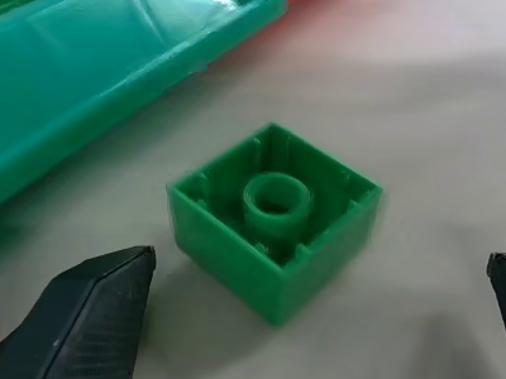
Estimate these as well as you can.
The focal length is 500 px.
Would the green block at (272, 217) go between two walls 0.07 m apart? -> yes
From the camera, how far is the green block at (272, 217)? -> about 103 mm
